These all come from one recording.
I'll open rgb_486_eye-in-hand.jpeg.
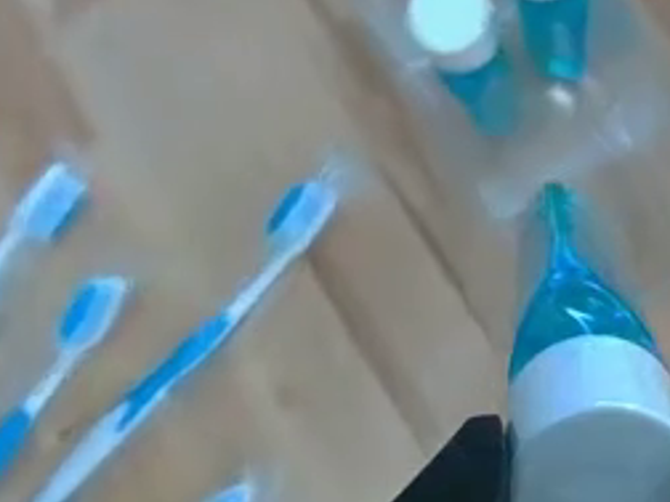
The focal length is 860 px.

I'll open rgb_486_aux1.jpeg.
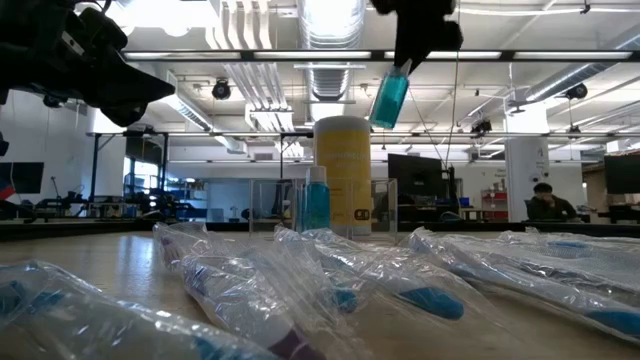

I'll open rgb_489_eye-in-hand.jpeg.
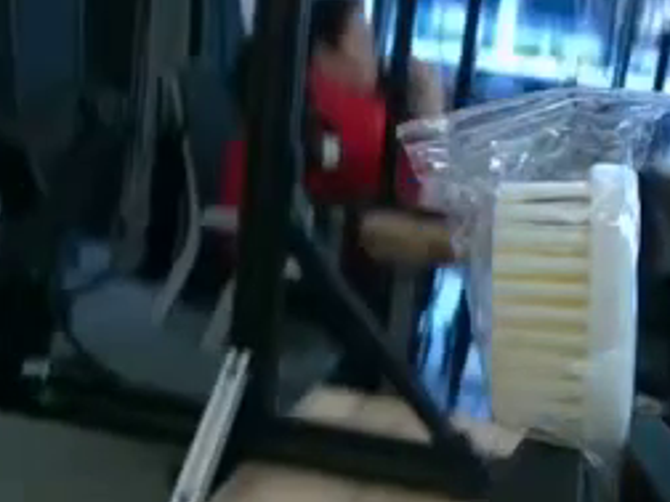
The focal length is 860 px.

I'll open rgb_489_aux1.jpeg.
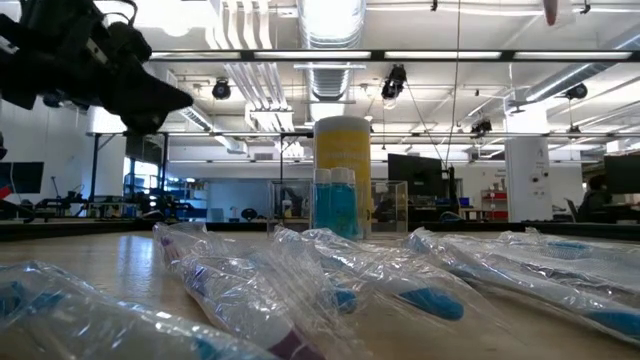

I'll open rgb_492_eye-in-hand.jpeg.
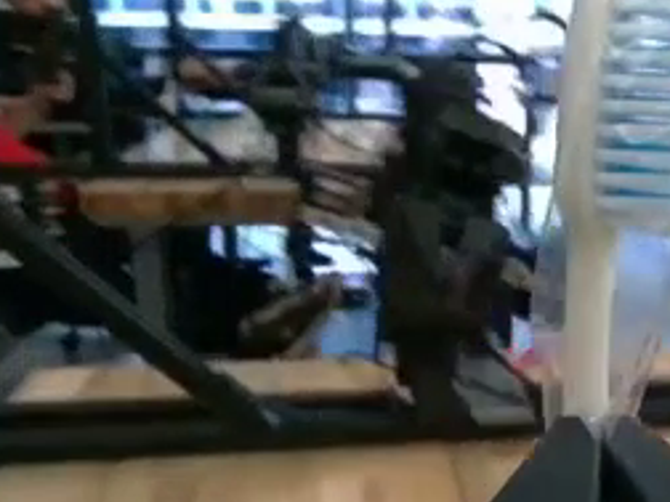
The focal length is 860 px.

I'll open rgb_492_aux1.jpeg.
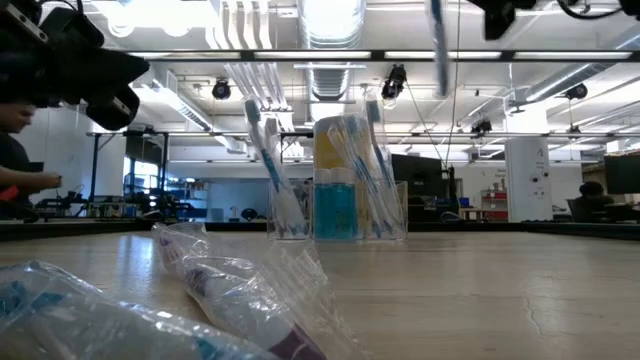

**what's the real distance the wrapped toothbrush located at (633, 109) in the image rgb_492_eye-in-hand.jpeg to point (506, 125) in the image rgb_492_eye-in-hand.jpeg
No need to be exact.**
43 cm

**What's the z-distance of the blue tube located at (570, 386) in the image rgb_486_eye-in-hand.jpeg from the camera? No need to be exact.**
10 cm

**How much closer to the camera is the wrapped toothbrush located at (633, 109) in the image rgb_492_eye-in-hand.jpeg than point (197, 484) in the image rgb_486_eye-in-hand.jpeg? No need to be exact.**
24 cm

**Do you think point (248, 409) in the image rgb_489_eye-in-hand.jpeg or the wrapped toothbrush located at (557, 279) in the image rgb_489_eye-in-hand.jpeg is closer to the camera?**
the wrapped toothbrush located at (557, 279) in the image rgb_489_eye-in-hand.jpeg

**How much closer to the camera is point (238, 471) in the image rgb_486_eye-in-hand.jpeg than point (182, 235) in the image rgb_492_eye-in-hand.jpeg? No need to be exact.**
140 cm

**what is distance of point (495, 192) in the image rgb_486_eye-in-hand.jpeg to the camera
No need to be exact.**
32 cm

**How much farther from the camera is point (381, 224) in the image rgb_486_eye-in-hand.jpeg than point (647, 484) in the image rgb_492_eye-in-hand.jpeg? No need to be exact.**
26 cm

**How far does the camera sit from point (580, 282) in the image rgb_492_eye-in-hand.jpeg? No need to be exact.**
11 cm

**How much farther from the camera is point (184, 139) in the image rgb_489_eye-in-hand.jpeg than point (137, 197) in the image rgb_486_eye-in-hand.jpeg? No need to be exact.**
193 cm

